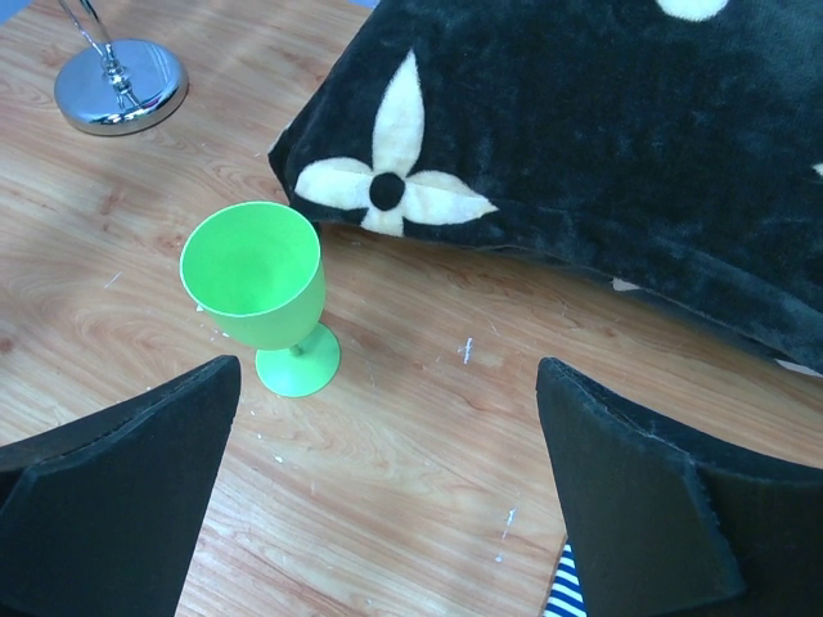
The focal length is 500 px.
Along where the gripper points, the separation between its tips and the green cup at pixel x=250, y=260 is 16.5 centimeters.
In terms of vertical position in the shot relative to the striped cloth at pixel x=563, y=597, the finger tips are further up.
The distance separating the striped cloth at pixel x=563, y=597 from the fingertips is 31.0 centimeters.
